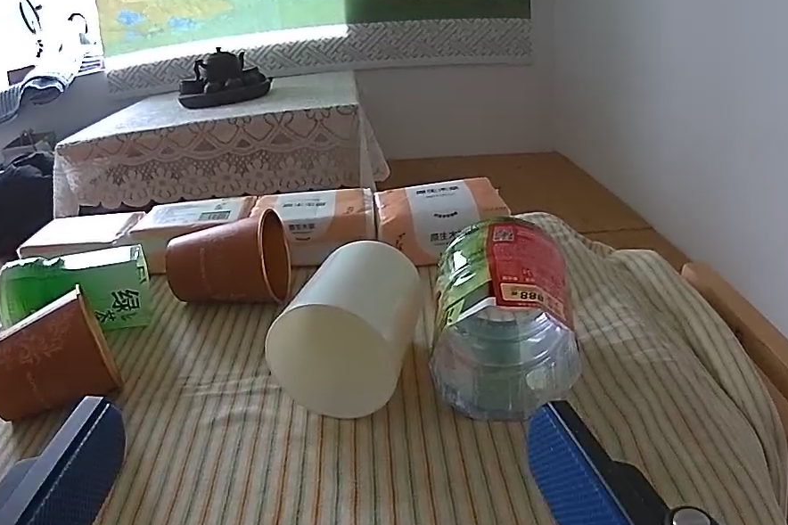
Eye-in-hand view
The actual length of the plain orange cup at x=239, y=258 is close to 9.9 centimeters.
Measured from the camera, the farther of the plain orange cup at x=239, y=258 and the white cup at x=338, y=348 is the plain orange cup.
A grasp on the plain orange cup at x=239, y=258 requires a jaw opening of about 5.9 centimeters.
